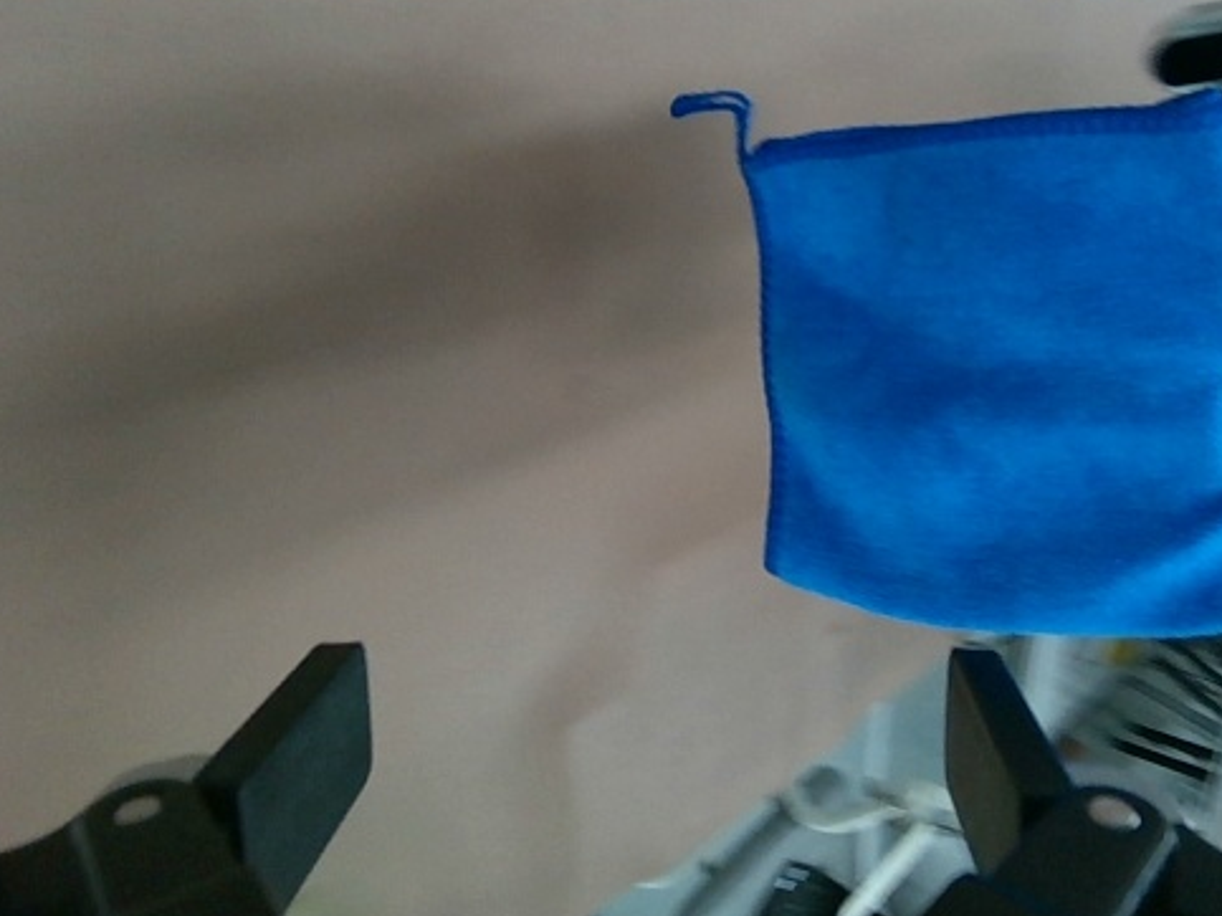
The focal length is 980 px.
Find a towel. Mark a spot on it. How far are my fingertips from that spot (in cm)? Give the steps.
Where the fingertips would meet: at (657, 708), depth: about 16.4 cm
Towel: at (1018, 307), depth: about 29.3 cm
Ahead = object depth - fingertip depth = 29.3 - 16.4 = 12.9 cm
Right of the fingertips: about 10.0 cm
Down from the fingertips: about -7.1 cm
Total distance = sqrt(ahead^2 + right^2 + down^2) = sqrt(12.9^2 + 10.0^2 + (-7.1)^2) = 17.8 cm
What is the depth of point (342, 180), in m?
0.500
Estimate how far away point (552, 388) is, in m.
0.632
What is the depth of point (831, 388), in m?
0.321
